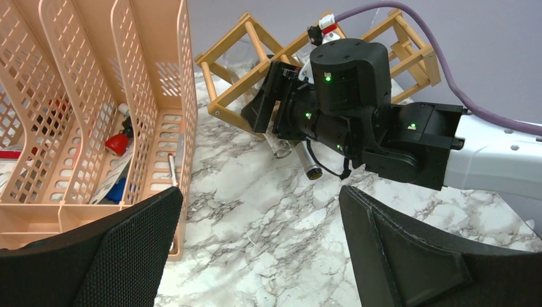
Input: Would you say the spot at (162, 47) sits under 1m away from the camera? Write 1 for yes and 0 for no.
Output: 1
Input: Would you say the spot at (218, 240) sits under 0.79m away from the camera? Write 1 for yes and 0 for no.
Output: 1
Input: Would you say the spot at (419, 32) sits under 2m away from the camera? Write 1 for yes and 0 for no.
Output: 1
